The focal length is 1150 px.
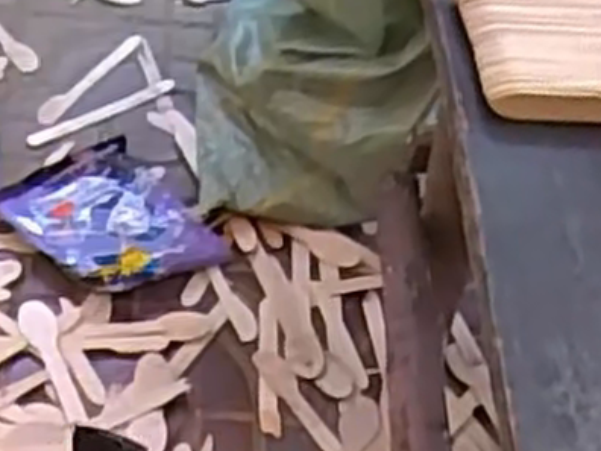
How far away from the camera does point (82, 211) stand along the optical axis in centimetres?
98.7

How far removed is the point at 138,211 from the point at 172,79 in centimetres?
18.7

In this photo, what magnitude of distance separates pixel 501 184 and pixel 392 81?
18.62 inches

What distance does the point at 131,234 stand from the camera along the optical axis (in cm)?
97.2

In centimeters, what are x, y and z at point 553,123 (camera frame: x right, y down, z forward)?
(10.5, -4.3, 50.0)

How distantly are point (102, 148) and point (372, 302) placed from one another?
10.93 inches

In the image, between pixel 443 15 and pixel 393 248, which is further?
pixel 393 248

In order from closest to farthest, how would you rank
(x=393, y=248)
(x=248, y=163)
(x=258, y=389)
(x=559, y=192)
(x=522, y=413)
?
(x=522, y=413), (x=559, y=192), (x=393, y=248), (x=258, y=389), (x=248, y=163)

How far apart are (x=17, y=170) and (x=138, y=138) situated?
0.117 metres

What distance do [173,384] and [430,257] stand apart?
231 mm

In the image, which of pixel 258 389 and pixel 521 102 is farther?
pixel 258 389

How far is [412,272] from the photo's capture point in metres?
0.770

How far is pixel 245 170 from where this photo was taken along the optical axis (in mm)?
1033

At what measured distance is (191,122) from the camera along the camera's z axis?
1.104m

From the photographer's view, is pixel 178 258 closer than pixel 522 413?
No

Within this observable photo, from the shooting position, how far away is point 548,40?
51.0 cm

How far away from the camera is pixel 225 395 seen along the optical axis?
91.1cm

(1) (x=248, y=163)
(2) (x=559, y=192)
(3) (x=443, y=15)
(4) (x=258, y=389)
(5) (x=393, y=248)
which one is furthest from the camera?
(1) (x=248, y=163)

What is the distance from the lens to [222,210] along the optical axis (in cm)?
99.5

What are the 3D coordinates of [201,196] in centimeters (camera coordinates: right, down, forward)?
(-8.8, -2.5, 101.1)

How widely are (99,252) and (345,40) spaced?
0.273 m

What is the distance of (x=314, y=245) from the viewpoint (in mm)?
1008

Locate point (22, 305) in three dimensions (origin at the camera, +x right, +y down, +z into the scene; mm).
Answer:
(-229, 66, 929)
